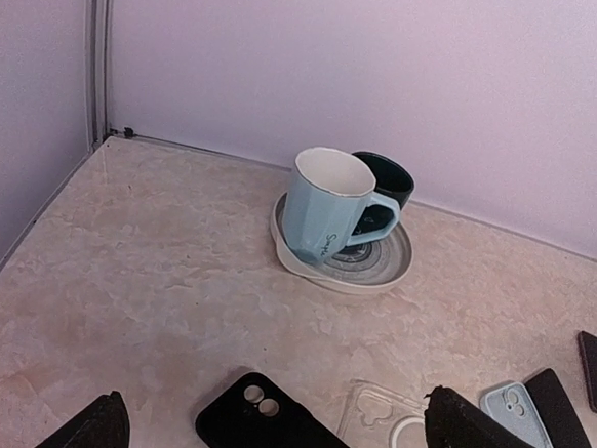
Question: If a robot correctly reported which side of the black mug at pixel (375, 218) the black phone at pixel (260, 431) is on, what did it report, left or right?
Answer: left

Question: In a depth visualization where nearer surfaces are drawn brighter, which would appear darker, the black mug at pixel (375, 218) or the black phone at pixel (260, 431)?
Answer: the black mug

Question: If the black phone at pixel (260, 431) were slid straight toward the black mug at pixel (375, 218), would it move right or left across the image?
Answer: right

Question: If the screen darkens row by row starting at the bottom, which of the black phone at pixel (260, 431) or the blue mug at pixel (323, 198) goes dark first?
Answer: the black phone

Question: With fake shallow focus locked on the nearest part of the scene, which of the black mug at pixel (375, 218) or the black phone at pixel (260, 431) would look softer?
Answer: the black mug

